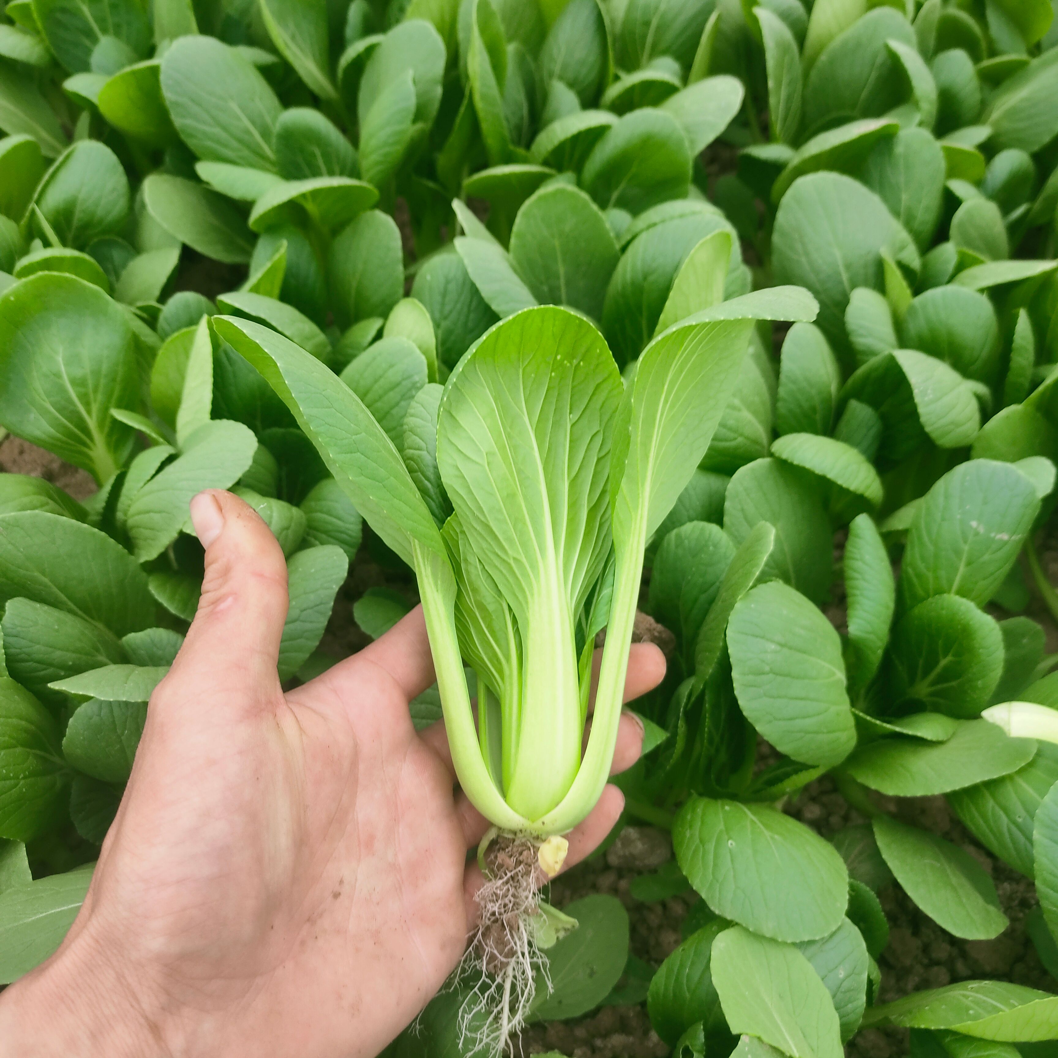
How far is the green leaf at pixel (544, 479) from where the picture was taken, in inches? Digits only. 14.5
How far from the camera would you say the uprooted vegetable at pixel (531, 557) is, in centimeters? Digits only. 37.4
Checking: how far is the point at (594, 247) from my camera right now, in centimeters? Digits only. 47.3
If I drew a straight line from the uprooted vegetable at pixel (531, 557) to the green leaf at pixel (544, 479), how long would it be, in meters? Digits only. 0.023
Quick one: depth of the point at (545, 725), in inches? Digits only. 14.5
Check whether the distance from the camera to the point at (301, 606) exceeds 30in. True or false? False.
